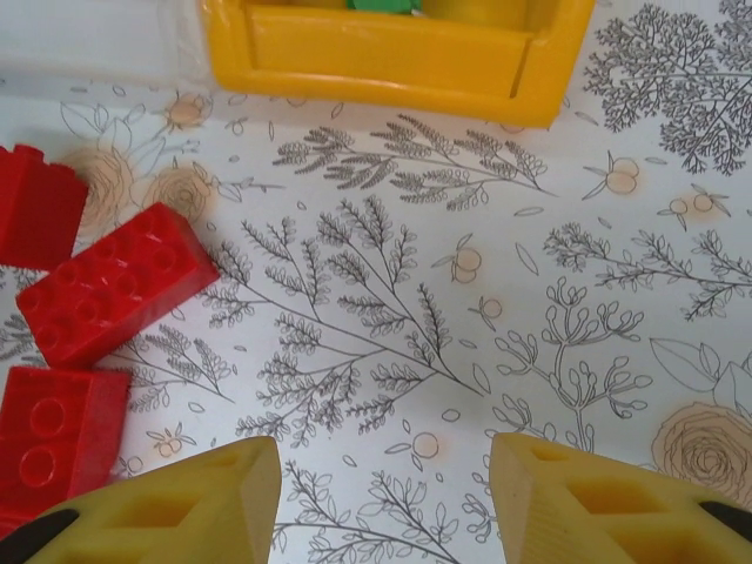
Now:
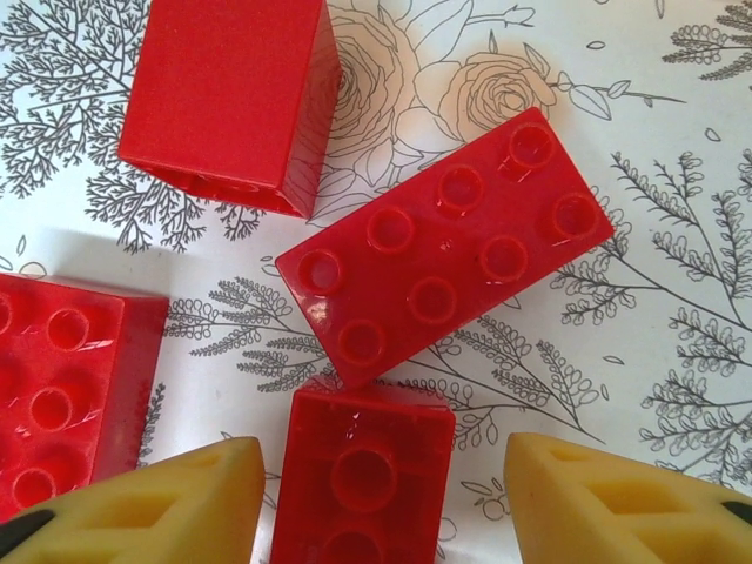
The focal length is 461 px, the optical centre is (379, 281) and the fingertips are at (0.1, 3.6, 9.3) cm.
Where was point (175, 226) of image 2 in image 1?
out of view
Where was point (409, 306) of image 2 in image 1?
[74, 315]
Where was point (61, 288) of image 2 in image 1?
out of view
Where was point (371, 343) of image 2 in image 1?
[53, 337]
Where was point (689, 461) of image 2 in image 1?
[287, 411]
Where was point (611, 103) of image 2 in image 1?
[242, 192]
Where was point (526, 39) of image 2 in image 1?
[194, 159]
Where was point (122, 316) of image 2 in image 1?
out of view
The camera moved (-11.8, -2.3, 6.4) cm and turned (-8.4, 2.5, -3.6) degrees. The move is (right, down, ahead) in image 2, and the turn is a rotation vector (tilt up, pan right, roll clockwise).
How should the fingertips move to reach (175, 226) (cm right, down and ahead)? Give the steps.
In image 1: out of view, so can't triangulate
Depth ~ 11.4 cm
Right of the camera = (x - centre x) * depth / focal length = (175 - 379) * 11.4 / 461 = -5.0 cm
Down from the camera = (y - centre y) * depth / focal length = (226 - 281) * 11.4 / 461 = -1.4 cm
Offset = (right, down, depth) - fingertips = (-5.0, -1.4, 11.4) - (0.1, 3.6, 9.3) = (-5.1, -5.0, 2.1) cm
Between the fingers? no
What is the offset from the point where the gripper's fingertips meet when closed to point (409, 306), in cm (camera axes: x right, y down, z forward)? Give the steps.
In image 1: (74, 315)
Lens distortion: small
Corrected for the turn = (74, 315) rotated by (8.4, -2.5, 3.6) degrees = (44, 227)
Parallax in x = 44 - 409 = -365 px
Pixels from centre = 44 - 379 = -335 px
Depth = (focal length * move right - pixels from centre * move ahead) / parallax = (461 * (-11.8) - (-335) * 6.4) / (-365) = (-5439.8 - (-2144)) / (-365) = -3295.8 / (-365) = 9.0 cm
Right of the camera = (x - centre x) * depth / focal length = (409 - 379) * 9.0 / 461 = 0.6 cm
Down from the camera = (y - centre y) * depth / focal length = (306 - 281) * 9.0 / 461 = 0.5 cm
Offset = (right, down, depth) - fingertips = (0.6, 0.5, 9.0) - (0.1, 3.6, 9.3) = (0.5, -3.1, -0.3) cm
Between the fingers? no
